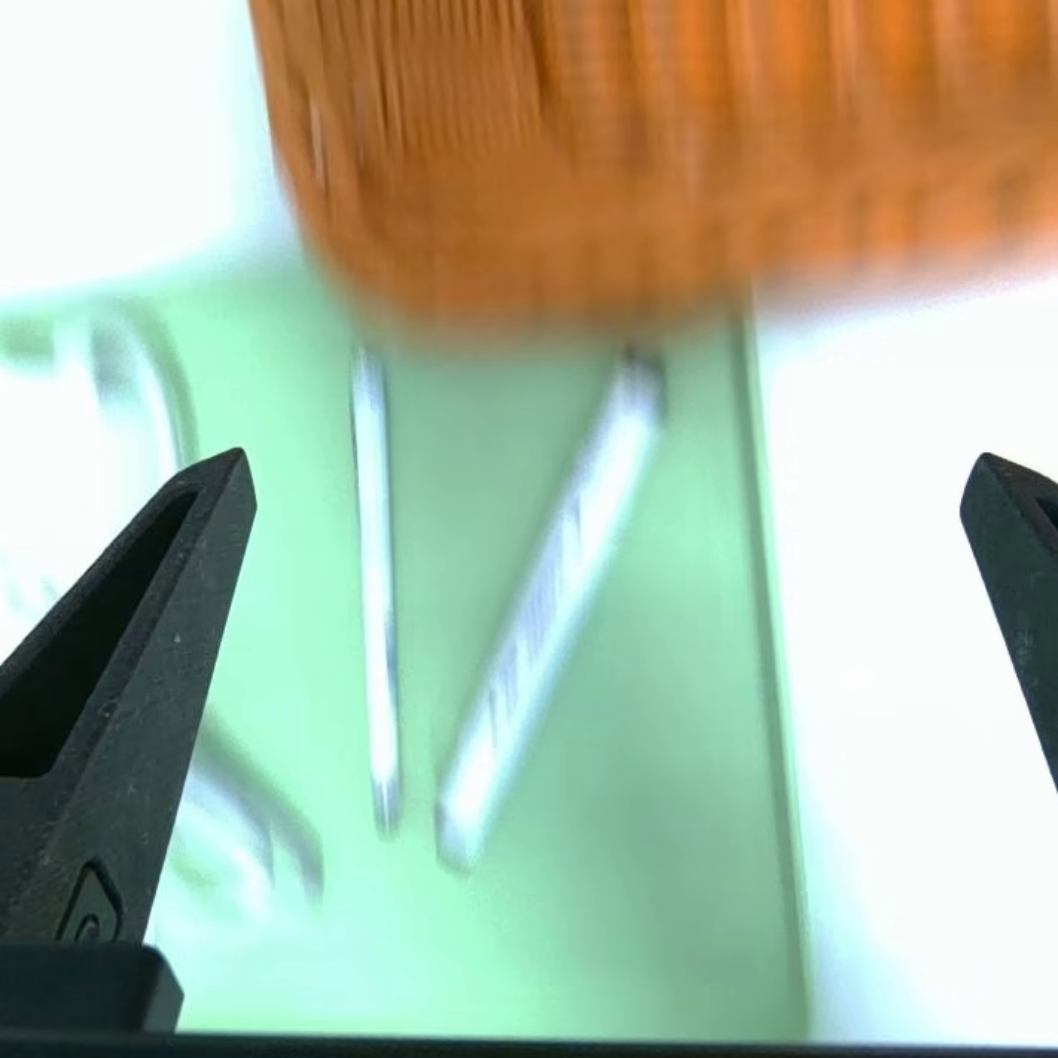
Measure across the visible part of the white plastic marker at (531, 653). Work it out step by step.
Actual size ≈ 16.9 cm
Edge pixels: (444, 860), (655, 363)
Apparent size = √((655 − 444)² + (860 − 363)²) = 540 px
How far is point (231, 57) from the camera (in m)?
0.281
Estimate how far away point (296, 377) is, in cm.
29.1
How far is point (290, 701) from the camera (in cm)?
31.3
